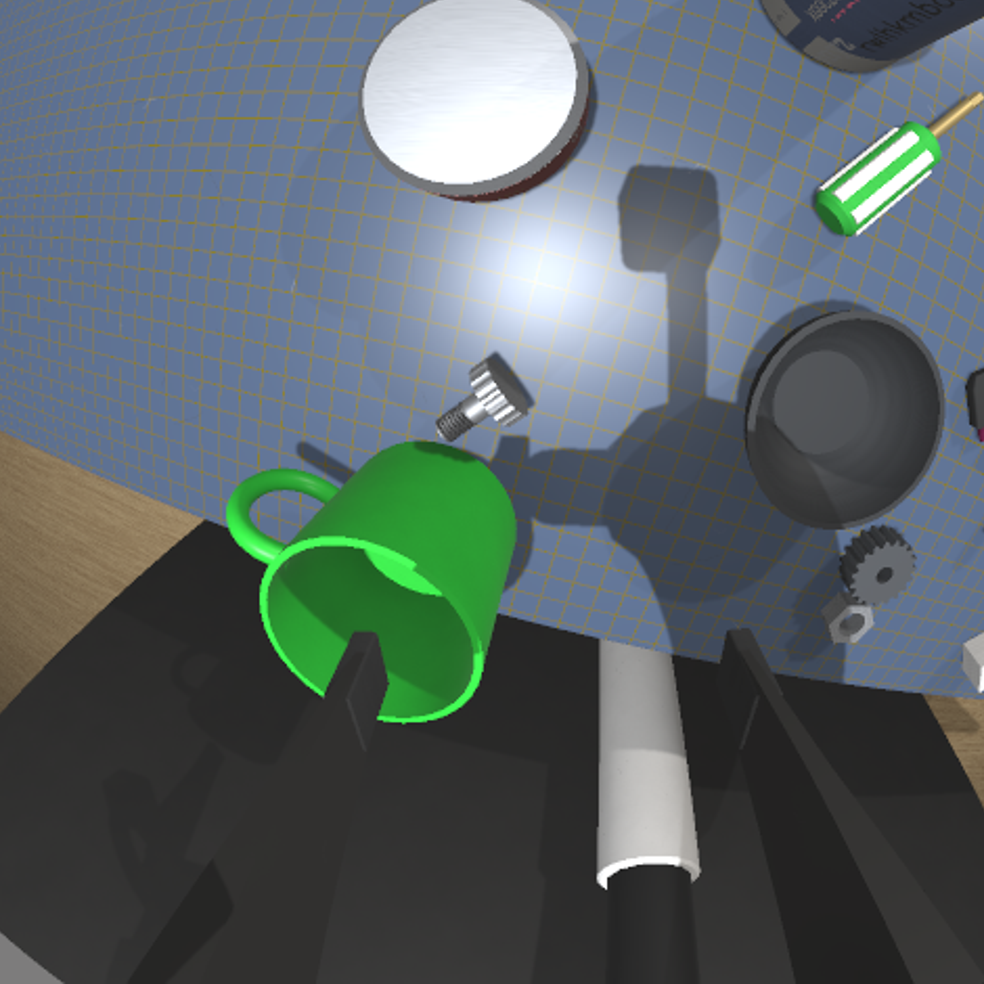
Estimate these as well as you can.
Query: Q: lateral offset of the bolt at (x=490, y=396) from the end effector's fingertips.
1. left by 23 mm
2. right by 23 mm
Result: 1
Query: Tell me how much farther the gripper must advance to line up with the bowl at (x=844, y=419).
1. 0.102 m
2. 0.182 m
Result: 1
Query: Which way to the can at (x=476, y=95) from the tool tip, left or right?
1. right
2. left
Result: 2
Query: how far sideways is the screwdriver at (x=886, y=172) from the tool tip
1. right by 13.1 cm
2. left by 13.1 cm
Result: 1
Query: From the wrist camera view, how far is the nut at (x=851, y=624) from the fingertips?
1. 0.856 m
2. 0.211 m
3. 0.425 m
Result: 2
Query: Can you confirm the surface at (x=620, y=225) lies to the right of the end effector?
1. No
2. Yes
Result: 2
